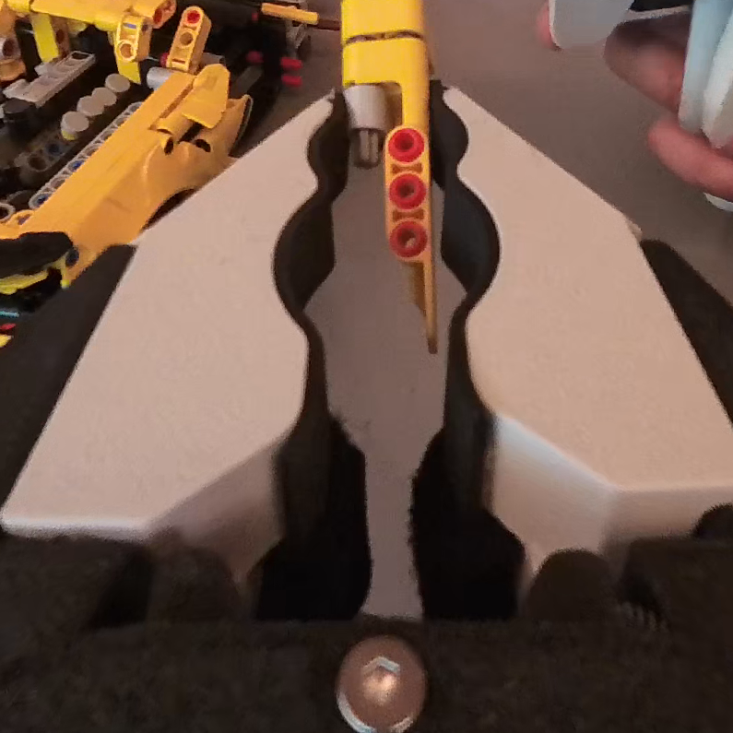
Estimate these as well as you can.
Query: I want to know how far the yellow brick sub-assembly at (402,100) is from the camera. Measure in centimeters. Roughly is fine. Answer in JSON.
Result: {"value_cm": 12}
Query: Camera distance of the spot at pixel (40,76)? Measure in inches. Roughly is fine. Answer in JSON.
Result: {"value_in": 10}
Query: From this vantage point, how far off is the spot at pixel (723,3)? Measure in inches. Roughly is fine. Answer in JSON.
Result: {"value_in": 5}
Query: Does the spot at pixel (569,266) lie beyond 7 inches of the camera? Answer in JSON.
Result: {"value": false}
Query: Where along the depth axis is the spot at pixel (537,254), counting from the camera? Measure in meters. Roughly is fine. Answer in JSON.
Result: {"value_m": 0.09}
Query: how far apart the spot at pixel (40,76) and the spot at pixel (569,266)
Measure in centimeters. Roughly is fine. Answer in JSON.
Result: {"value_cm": 23}
